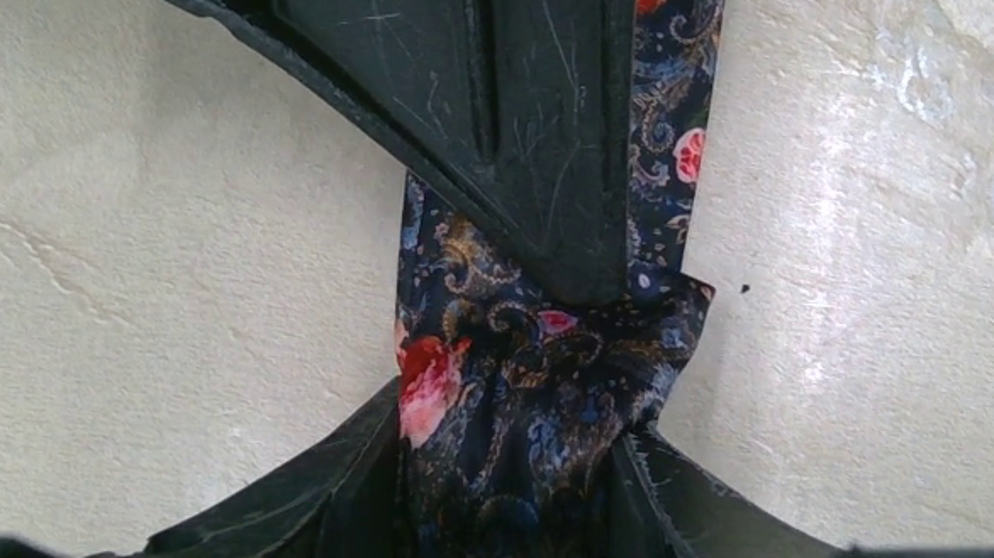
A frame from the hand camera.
- how far r the fingers from the fabric at (535, 373)
[A] 12 mm
[B] 25 mm
- B
